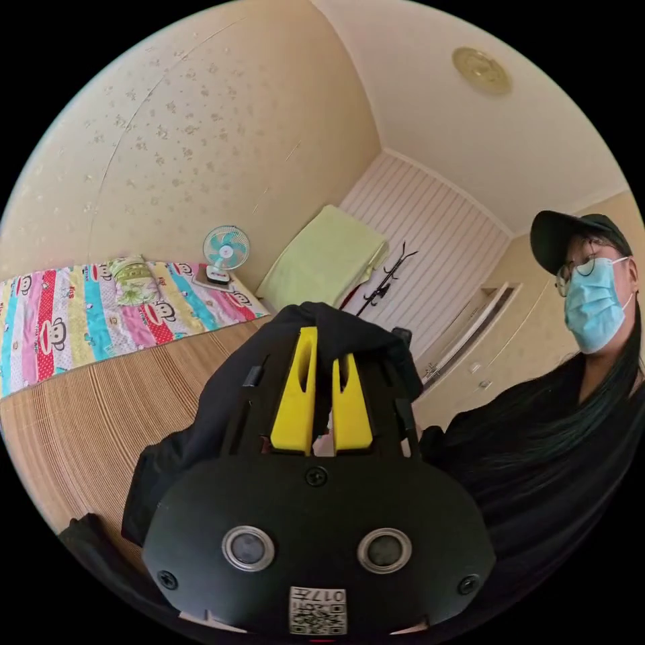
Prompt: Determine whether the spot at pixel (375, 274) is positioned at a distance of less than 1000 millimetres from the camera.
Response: No

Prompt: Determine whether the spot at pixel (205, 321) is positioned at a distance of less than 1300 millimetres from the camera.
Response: Yes

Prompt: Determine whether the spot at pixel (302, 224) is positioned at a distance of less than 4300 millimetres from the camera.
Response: Yes

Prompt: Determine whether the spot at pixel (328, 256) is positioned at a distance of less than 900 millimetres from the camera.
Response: No

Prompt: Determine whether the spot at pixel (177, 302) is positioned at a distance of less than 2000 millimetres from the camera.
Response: Yes

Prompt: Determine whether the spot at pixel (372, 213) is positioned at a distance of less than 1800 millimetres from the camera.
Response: No

